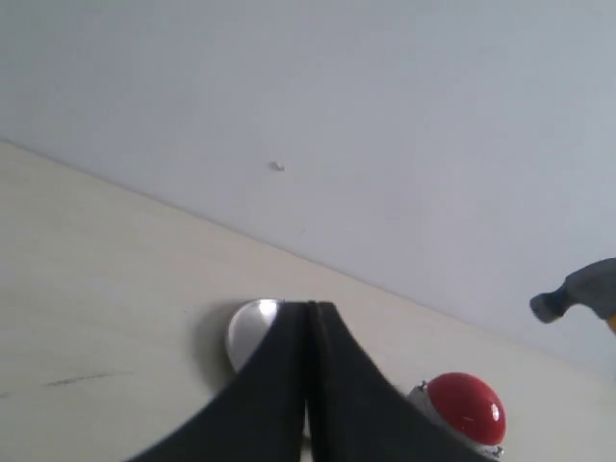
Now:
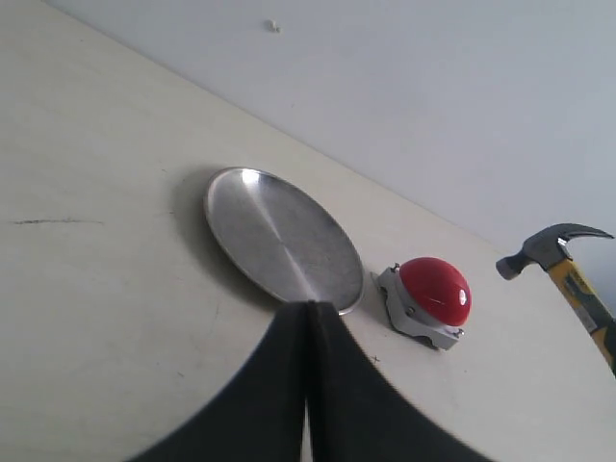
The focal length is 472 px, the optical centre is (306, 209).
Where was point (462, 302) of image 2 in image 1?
[495, 418]
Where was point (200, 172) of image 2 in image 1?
[220, 309]
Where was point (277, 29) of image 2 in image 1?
[282, 168]
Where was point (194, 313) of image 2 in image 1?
hidden
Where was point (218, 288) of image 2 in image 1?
hidden
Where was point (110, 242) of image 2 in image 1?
[137, 392]
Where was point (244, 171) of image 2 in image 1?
[263, 302]
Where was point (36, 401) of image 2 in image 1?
out of view
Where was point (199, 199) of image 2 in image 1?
[220, 336]
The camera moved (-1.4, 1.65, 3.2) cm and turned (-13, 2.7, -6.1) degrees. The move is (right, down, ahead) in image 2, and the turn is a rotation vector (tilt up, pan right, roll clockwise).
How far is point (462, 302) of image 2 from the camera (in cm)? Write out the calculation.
Same point in image 1: (495, 418)
Lens distortion: small
Without the rotation = (495, 418) rotated by (13, -2.7, 6.1) degrees = (441, 313)
Disparity in x = 441 - 462 = -21 px
Pixels from centre = 441 - 306 = 135 px
Depth = (focal length · move right - pixels from centre · move ahead) / disparity = (472 · (-1.4) - 135 · 3.2) / (-21) = (-660.8 - 432) / (-21) = -1092.8 / (-21) = 52.0 cm
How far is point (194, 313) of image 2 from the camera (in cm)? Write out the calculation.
Same point in image 1: hidden, so can't triangulate
Estimated depth ≈ 36.5 cm
